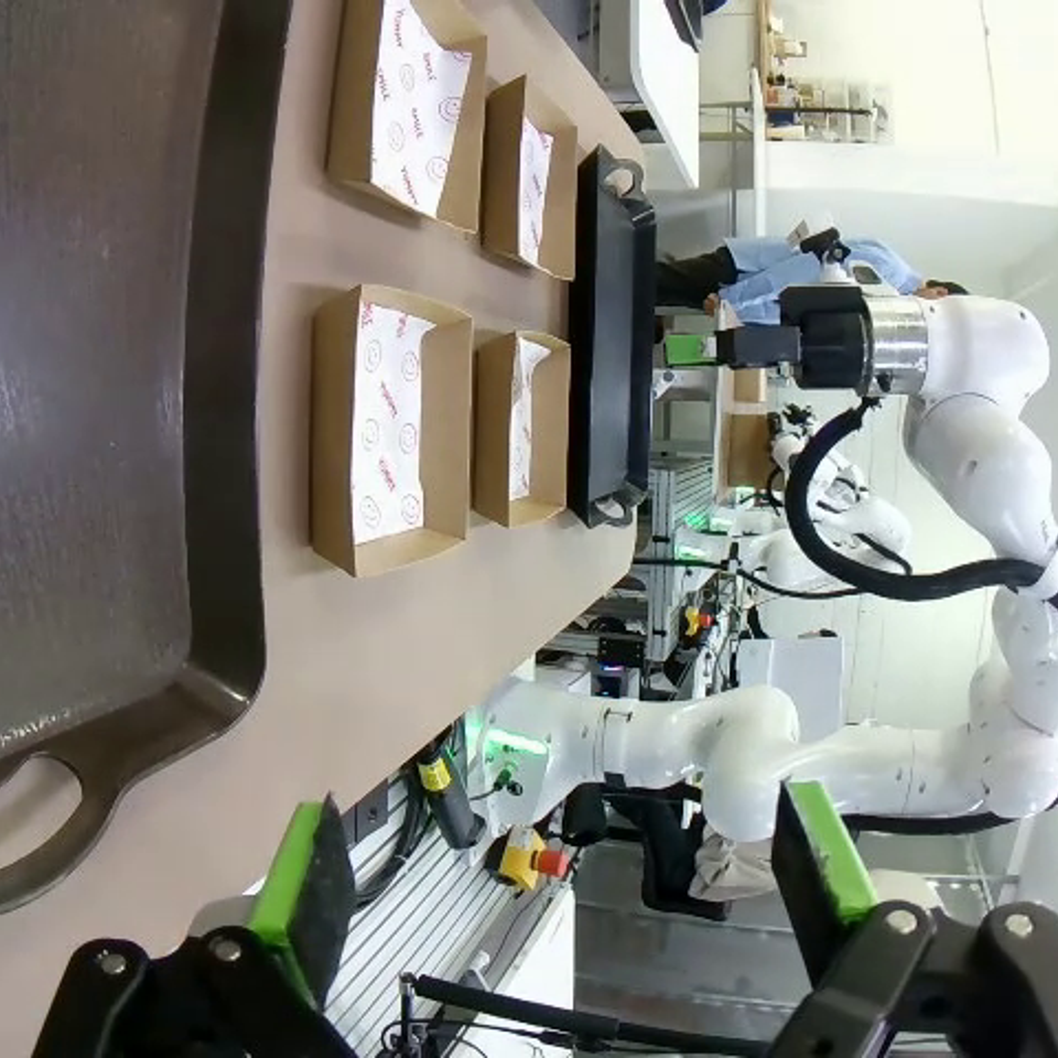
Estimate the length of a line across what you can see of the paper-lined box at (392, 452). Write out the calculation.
Real size ≈ 15.5 cm
Opposite edges: (392, 289), (392, 567)
Size in the image = 567 − 289 = 278 px
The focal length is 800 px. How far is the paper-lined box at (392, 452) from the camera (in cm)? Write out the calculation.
Distance from the camera = focal length × real size / size in the image = 800 × 15.5 / 278 = 44.6 cm
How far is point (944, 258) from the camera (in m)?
4.18
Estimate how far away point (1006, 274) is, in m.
4.21
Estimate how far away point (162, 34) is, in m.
0.24
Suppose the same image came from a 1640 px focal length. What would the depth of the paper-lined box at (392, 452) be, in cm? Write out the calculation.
Distance from the camera = focal length × real size / size in the image = 1640 × 15.5 / 278 = 91.4 cm
